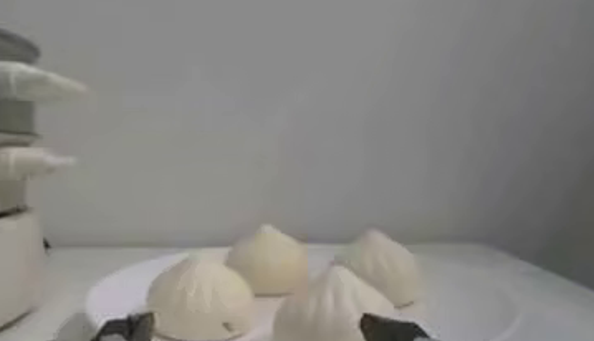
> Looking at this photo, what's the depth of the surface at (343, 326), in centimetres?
31.8 cm
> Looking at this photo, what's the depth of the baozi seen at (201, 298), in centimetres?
36.7 cm
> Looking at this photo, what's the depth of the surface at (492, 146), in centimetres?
78.8 cm
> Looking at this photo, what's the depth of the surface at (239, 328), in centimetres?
38.2 cm
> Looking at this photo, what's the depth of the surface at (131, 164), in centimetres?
68.9 cm
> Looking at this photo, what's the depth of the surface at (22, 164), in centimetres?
39.7 cm
